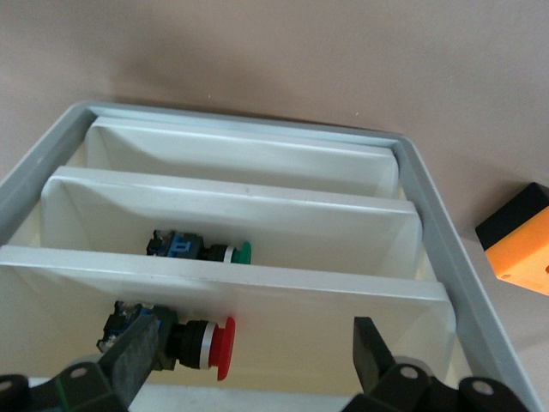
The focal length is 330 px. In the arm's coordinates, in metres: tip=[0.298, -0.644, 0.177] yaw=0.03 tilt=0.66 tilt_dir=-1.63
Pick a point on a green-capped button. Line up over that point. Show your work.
Green-capped button: at (202, 251)
Spot straight below the gripper: (262, 283)
Gap right in the picture ≈ -0.053 m
Gap up in the picture ≈ -0.042 m, after correcting for the viewing angle (in raw pixels, the point is above the landing spot)
Picture right, in the arm's axes = (cos(yaw), sin(yaw)) = (cos(0.03), sin(0.03)) = (1.000, 0.030)
Picture up, in the arm's axes = (-sin(yaw), cos(yaw)) = (-0.030, 1.000)
Move = gap right * picture right + gap up * picture up = -0.053 * (1.000, 0.030) + (-0.042) * (-0.030, 1.000) = (-0.052, -0.044) m
Target = tip + move = (0.298, -0.644) + (-0.052, -0.044) = (0.246, -0.688) m
Length of the move = sqrt((-0.052)^2 + (-0.044)^2) = 0.068 m
Lined up before moving (within 0.02 m)? 0.068 >= 0.02, so no
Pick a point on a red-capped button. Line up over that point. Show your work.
Red-capped button: at (180, 342)
Spot straight below the gripper: (262, 283)
Gap right in the picture ≈ -0.051 m
Gap up in the picture ≈ -0.039 m
Picture right, in the arm's axes = (cos(yaw), sin(yaw)) = (cos(0.03), sin(0.03)) = (1.000, 0.030)
Picture up, in the arm's axes = (-sin(yaw), cos(yaw)) = (-0.030, 1.000)
Move = gap right * picture right + gap up * picture up = -0.051 * (1.000, 0.030) + (-0.039) * (-0.030, 1.000) = (-0.050, -0.041) m
Target = tip + move = (0.298, -0.644) + (-0.050, -0.041) = (0.248, -0.685) m
Length of the move = sqrt((-0.050)^2 + (-0.041)^2) = 0.065 m
Lined up before moving (within 0.02 m)? 0.065 >= 0.02, so no
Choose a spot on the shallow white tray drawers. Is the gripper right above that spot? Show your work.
Shallow white tray drawers: at (241, 215)
Spot straight below the gripper: (262, 283)
Gap right in the picture ≈ -0.022 m
Gap up in the picture ≈ -0.012 m, after correcting for the viewing angle (in raw pixels, the point is above the landing spot)
Picture right, in the arm's axes = (cos(yaw), sin(yaw)) = (cos(0.03), sin(0.03)) = (1.000, 0.030)
Picture up, in the arm's axes = (-sin(yaw), cos(yaw)) = (-0.030, 1.000)
Move = gap right * picture right + gap up * picture up = -0.022 * (1.000, 0.030) + (-0.012) * (-0.030, 1.000) = (-0.022, -0.013) m
Target = tip + move = (0.298, -0.644) + (-0.022, -0.013) = (0.276, -0.657) m
Length of the move = sqrt((-0.022)^2 + (-0.013)^2) = 0.026 m
Lined up (within 0.02 m)? 0.026 >= 0.02, so no
